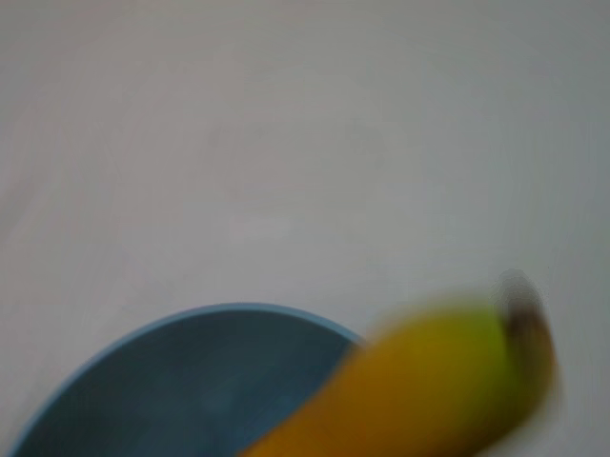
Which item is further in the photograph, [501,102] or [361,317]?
[501,102]

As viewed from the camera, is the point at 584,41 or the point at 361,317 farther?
the point at 584,41

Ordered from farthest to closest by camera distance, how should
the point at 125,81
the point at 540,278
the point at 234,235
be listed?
1. the point at 125,81
2. the point at 234,235
3. the point at 540,278

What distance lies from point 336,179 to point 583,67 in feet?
0.503

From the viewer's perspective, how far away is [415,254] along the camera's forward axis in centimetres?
27.7

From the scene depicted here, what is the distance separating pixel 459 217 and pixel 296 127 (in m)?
0.111

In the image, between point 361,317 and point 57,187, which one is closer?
point 361,317

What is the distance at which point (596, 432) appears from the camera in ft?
0.726

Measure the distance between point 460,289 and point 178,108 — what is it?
209 mm

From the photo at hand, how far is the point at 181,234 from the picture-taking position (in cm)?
30.7

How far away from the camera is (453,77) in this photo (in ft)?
1.109

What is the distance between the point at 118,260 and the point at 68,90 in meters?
0.152

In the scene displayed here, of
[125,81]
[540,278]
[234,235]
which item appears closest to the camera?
[540,278]

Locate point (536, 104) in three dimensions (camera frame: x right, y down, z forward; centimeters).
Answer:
(12.2, -6.9, 31.7)

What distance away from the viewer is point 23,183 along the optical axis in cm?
34.8

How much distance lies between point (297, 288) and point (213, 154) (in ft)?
0.349

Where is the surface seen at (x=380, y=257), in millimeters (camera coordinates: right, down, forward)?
(34, 13, 279)

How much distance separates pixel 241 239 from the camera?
0.982 feet

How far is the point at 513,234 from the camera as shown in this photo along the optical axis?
10.81 inches

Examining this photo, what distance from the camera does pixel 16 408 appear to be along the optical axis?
10.48 inches

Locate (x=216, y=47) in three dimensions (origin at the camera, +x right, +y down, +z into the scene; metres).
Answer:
(-0.064, -0.123, 0.390)

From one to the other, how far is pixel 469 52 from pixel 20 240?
28.0 centimetres

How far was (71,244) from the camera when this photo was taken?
1.037 ft
